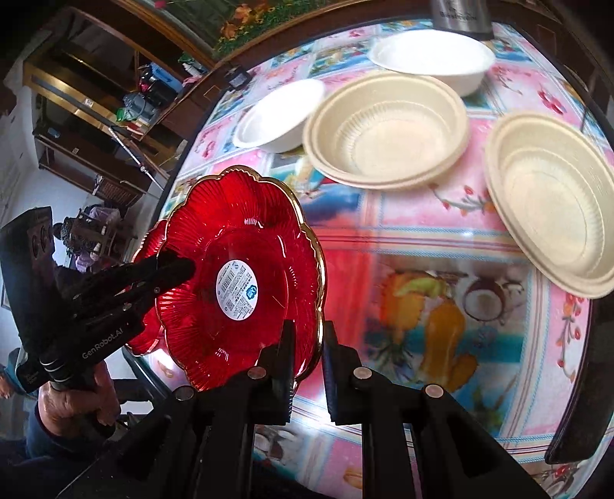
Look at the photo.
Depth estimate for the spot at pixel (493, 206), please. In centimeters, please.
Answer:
around 14 centimeters
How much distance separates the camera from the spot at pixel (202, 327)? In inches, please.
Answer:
around 7 inches
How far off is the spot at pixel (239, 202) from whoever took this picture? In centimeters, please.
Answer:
around 16 centimeters
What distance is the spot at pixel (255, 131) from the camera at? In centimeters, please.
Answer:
around 29 centimeters
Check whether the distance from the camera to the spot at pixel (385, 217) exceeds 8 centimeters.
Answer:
yes
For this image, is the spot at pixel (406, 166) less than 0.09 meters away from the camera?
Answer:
no
